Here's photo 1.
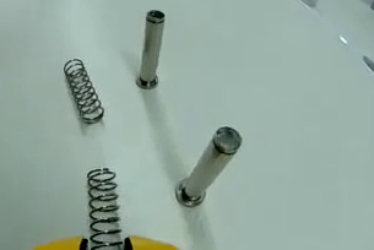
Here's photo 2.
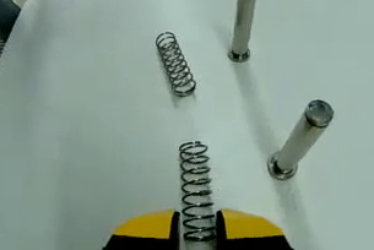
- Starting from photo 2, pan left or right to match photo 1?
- right
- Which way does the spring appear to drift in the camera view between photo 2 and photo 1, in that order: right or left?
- left
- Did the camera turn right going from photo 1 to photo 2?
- no
